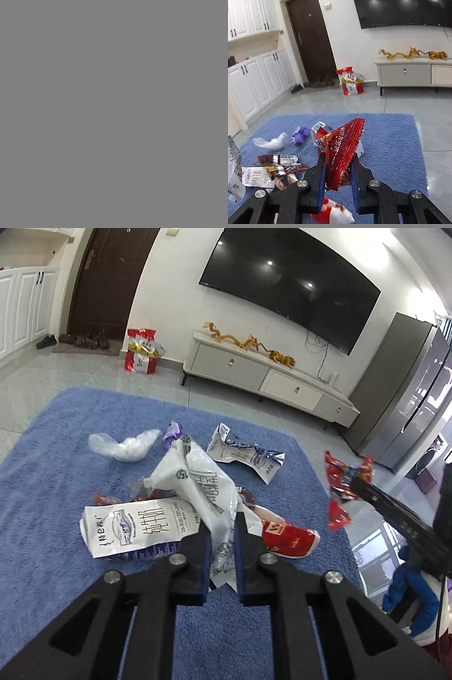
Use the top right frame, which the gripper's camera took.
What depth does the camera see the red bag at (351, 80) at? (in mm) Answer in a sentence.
I'd estimate 1718mm.
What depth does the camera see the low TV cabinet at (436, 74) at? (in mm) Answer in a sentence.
I'd estimate 1222mm.
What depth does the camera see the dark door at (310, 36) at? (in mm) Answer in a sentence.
I'd estimate 2429mm.
